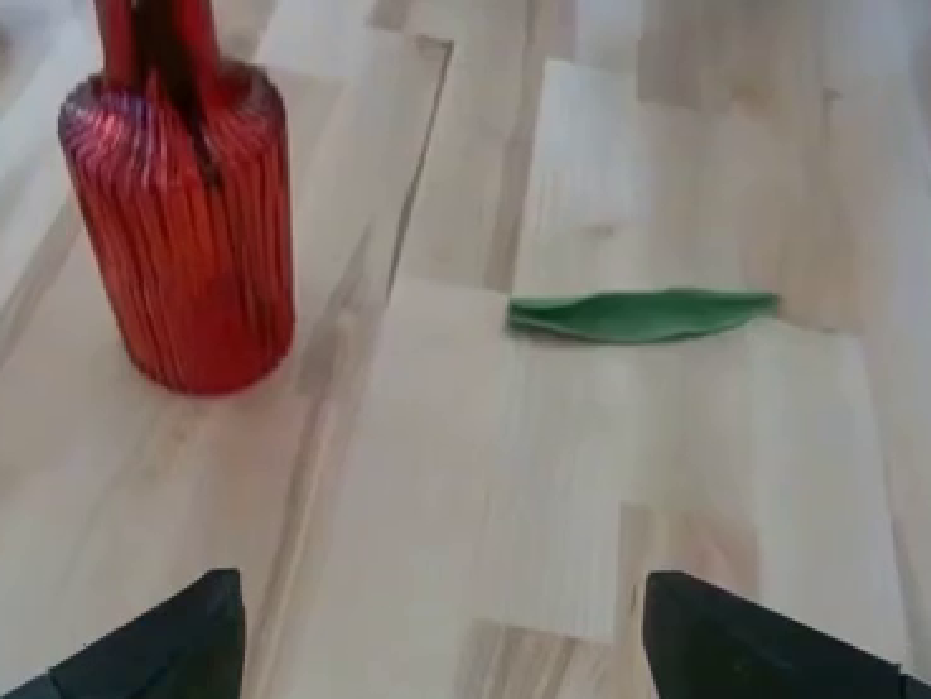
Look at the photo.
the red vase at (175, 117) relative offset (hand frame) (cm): left: 6.0, up: 6.7, forward: 12.0
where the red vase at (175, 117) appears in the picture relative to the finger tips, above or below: above
